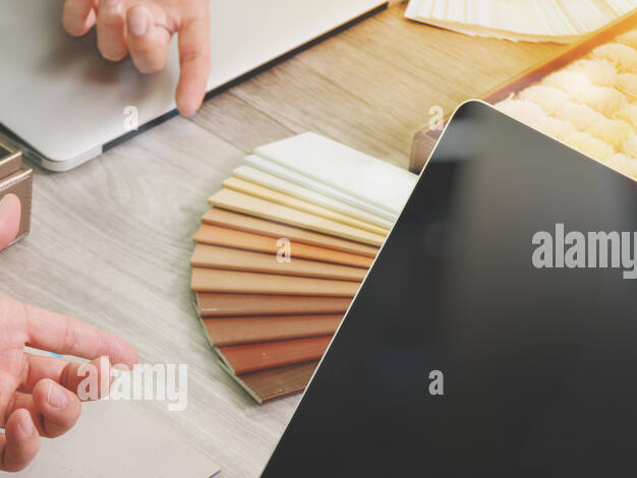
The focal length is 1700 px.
Prompt: Does the fanned color sample seen at (290, 256) fall at a range of less than 40 cm from the camera? Return JSON.
Response: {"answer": false}

Prompt: Does the point at (636, 247) fall at a range of less than 40 cm from the camera? Return JSON.
Response: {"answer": false}

Prompt: Does the point at (101, 287) fall at a range of less than 180 cm from the camera? Return JSON.
Response: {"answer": true}

Prompt: Does the point at (314, 63) fall at a range of less than 200 cm from the camera? Return JSON.
Response: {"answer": true}

Prompt: Does the point at (401, 446) fall at a range of less than 100 cm from the camera? Return JSON.
Response: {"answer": true}

Prompt: In three-dimensional space, how far apart are the fanned color sample seen at (290, 256) and the point at (401, 446)? I need it in cm. Return JSON.
Response: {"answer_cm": 18.3}

Prompt: Say how far the point at (636, 247) is from the point at (314, 63). I need it in cm. Return JSON.
Response: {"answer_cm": 40.2}

